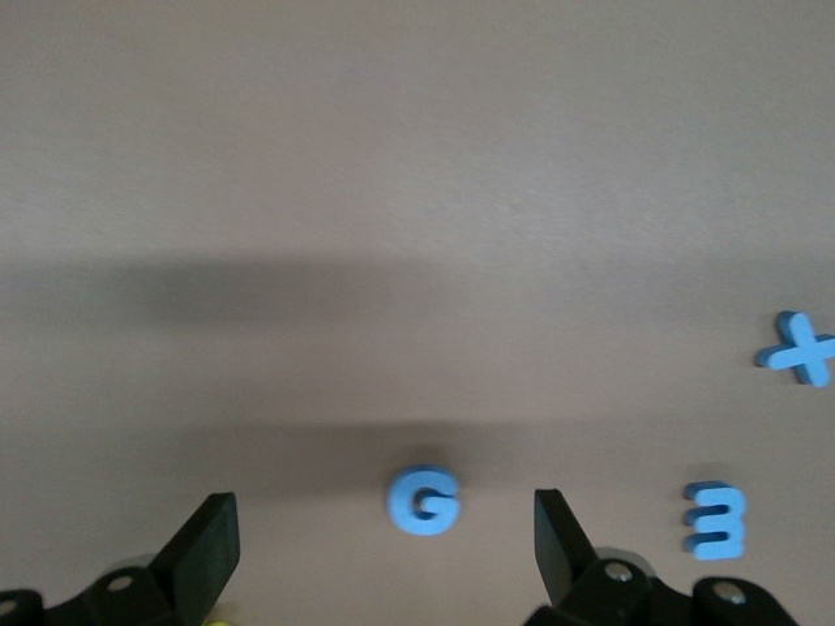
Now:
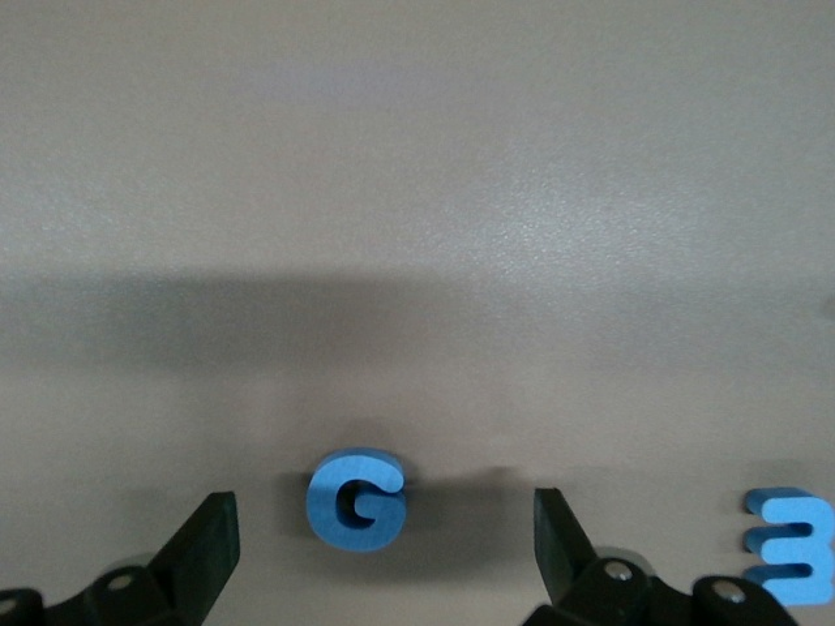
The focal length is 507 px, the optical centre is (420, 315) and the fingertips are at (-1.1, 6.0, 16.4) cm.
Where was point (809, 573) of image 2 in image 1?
[727, 537]
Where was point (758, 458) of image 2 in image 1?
[695, 462]
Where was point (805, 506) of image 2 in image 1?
[726, 494]
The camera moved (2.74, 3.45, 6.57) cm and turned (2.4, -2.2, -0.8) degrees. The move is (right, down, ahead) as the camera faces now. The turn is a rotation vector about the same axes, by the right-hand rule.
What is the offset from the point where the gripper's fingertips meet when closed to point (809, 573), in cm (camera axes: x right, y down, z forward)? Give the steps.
Same point in image 1: (727, 537)
Lens distortion: small
Corrected for the turn = (727, 537) rotated by (-2.4, 2.2, 0.8) degrees = (757, 573)
Parallax in x = 757 - 809 = -52 px
Pixels from centre = 757 - 420 = 337 px
Depth = (focal length × move right - pixels from centre × move ahead) / parallax = (507 × 2.74 - 337 × 6.57) / (-52) = (1389.18 - 2214.09) / (-52) = -824.91 / (-52) = 15.9 cm
Right of the camera ≈ 12.4 cm
Down from the camera ≈ 8.2 cm
From the fingertips = (right, down, depth) - fingertips = (12.4, 8.2, 15.9) - (-1.1, 6.0, 16.4) = (13.5, 2.2, -0.5) cm
Is that point where the fingertips would close? no
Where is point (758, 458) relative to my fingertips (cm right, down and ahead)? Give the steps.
Same point in image 1: (695, 462)
Lens distortion: small
Corrected for the turn = (695, 462) rotated by (-2.4, 2.2, 0.8) degrees = (722, 493)
Parallax in x = 722 - 758 = -36 px
Pixels from centre = 722 - 420 = 302 px
Depth = (focal length × move right - pixels from centre × move ahead) / parallax = (507 × 2.74 - 302 × 6.57) / (-36) = (1389.18 - 1984.14) / (-36) = -594.96 / (-36) = 16.5 cm
Right of the camera ≈ 11.2 cm
Down from the camera ≈ 4.7 cm
From the fingertips = (right, down, depth) - fingertips = (11.2, 4.7, 16.5) - (-1.1, 6.0, 16.4) = (12.3, -1.3, 0.1) cm
Is that point where the fingertips would close? no
